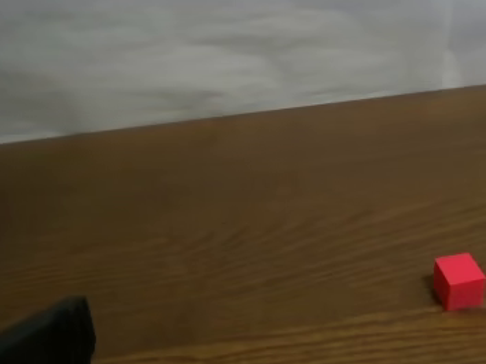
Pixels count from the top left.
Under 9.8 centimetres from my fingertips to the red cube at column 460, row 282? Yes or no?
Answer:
no
